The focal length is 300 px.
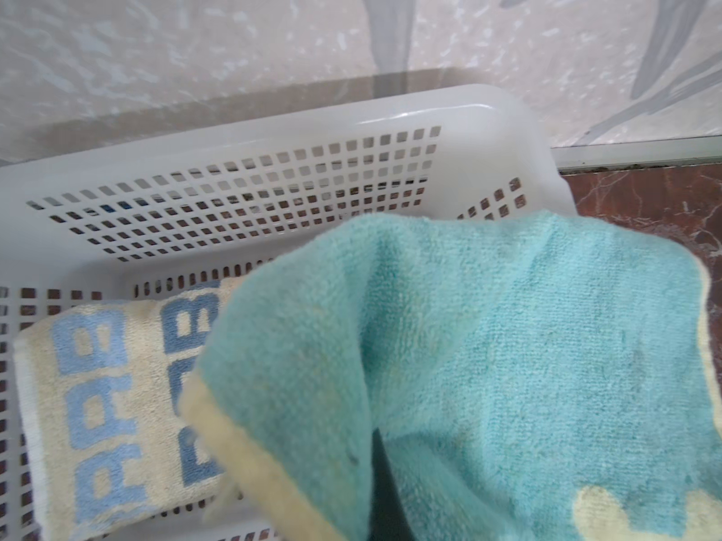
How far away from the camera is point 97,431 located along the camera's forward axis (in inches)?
7.23

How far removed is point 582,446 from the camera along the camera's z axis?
0.12 meters

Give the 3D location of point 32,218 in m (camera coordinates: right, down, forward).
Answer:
(-0.197, -0.029, 0.178)

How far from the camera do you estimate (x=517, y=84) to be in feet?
0.74

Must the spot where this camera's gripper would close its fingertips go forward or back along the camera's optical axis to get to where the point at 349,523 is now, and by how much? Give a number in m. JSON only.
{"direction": "back", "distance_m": 0.035}

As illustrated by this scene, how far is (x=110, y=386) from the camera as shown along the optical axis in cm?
19.0

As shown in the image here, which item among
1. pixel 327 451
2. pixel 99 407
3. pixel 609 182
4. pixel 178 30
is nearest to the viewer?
pixel 327 451

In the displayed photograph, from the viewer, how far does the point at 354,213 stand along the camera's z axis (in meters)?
0.25

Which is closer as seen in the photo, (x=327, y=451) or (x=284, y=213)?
(x=327, y=451)

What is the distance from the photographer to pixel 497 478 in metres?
0.12

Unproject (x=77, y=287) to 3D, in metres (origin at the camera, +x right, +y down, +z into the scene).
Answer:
(-0.208, 0.011, 0.219)

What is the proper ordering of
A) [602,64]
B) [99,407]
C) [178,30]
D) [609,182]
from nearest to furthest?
[178,30], [99,407], [602,64], [609,182]

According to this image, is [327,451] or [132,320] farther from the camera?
[132,320]

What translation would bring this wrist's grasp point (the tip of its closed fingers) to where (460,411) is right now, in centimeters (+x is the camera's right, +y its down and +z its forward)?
(4.0, -0.1, 2.0)

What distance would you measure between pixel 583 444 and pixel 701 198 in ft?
0.99

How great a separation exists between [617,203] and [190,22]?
35.2 centimetres

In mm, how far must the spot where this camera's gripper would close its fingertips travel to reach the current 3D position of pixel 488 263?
76

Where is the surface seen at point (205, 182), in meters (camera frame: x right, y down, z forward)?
(-0.096, -0.051, 0.186)

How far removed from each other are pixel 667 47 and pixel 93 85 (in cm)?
37.5

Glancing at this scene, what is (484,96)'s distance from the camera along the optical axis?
0.17 metres

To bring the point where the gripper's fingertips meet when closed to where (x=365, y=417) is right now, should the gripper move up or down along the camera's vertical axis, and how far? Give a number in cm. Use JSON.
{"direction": "up", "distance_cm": 1.7}

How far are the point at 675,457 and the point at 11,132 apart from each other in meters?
0.42

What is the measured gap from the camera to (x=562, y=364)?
0.13 meters

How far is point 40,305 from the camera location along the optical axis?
198 mm

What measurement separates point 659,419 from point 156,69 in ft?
1.00

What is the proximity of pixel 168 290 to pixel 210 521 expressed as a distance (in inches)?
6.70

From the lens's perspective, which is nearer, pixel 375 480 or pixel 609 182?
pixel 375 480
